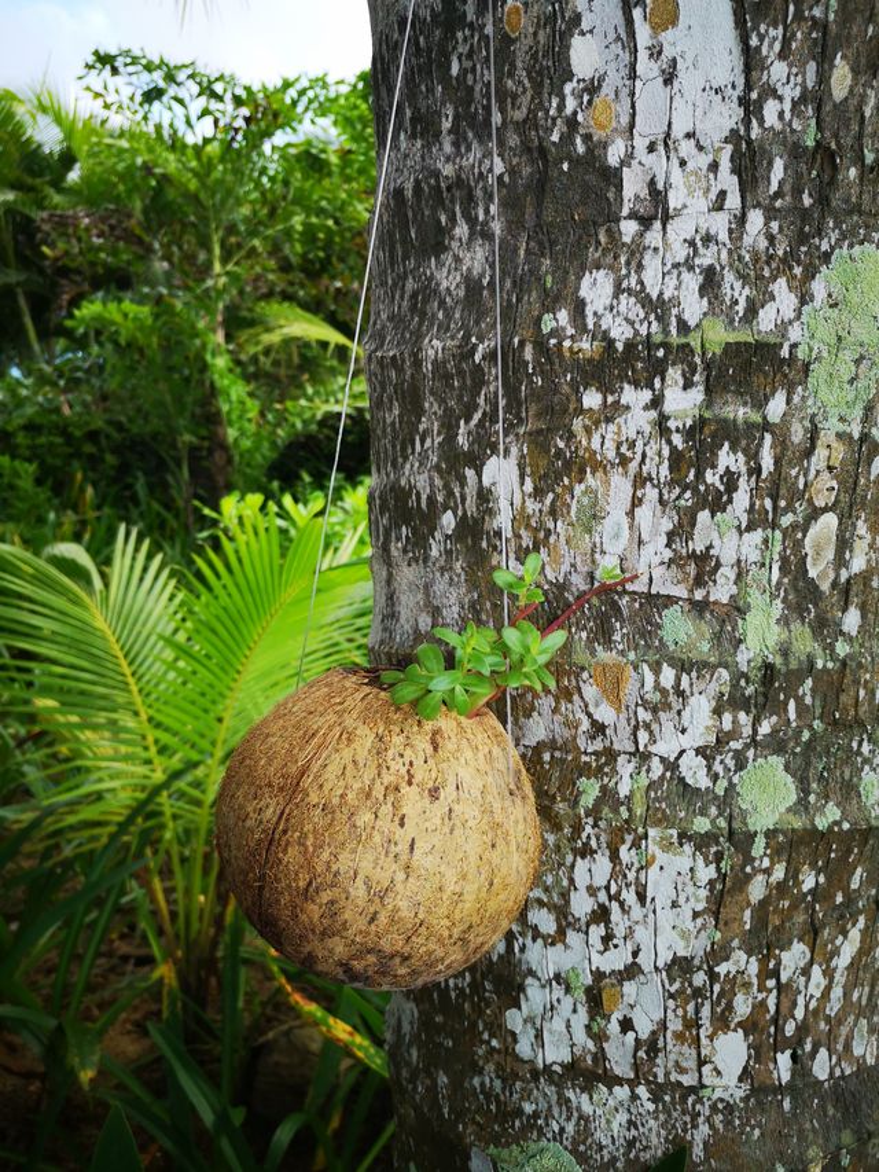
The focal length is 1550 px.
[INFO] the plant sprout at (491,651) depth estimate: 59 cm
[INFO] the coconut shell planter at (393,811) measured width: 12 cm
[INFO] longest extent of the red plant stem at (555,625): 9 cm
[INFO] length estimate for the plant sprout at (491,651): 10 cm
